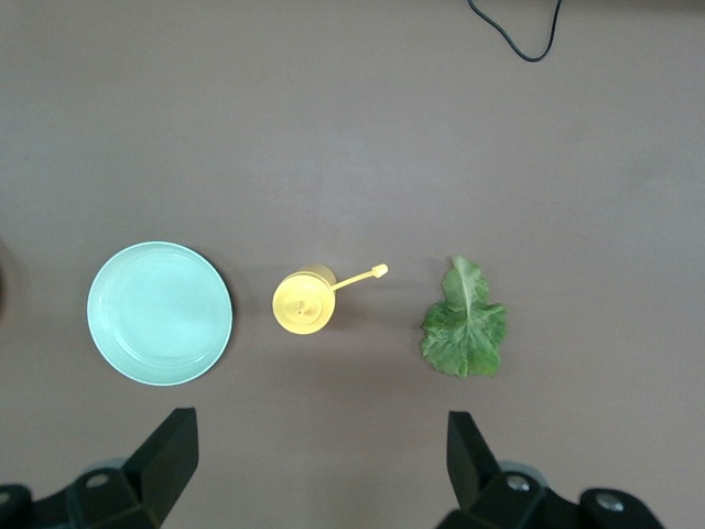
Tell me the distance from the viewpoint to pixel [668, 182]. Report lengths in millimeters. Tell me briefly.
Answer:
Depth: 579mm.
Give me the depth of pixel [562, 349]. Report lengths in millimeters. Tell me briefly.
Answer:
Its depth is about 600mm.
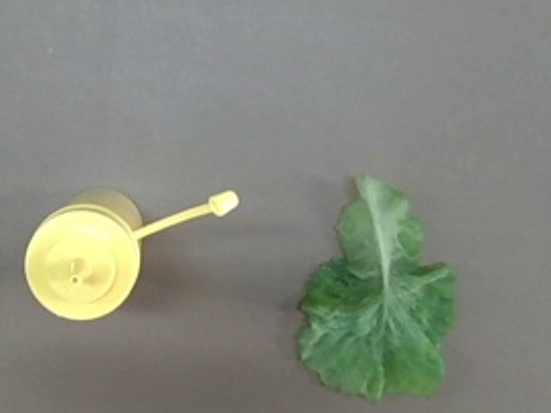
Tell me the distance from the viewpoint to pixel [238, 126]. Report lengths in millimeters. Tell me briefly.
Answer:
Depth: 587mm.
Give me the depth of pixel [446, 308]. Report lengths in millimeters. Tell me briefly.
Answer:
Its depth is about 612mm.
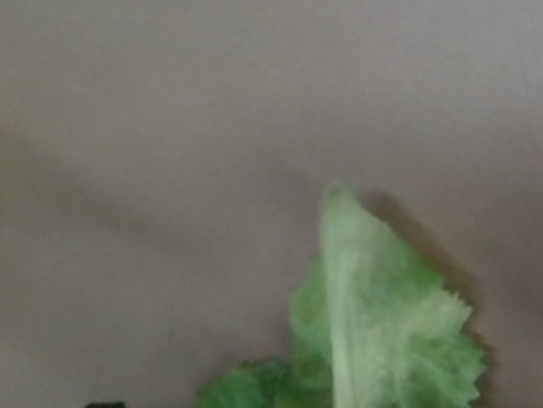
Tell me the distance from the viewpoint to pixel [267, 78]. Report lengths in millimeters. Tell me briefly.
Answer:
Depth: 243mm.
Give me the depth of pixel [302, 165]. Report lengths in millimeters. Tell me briefly.
Answer:
Its depth is about 243mm.
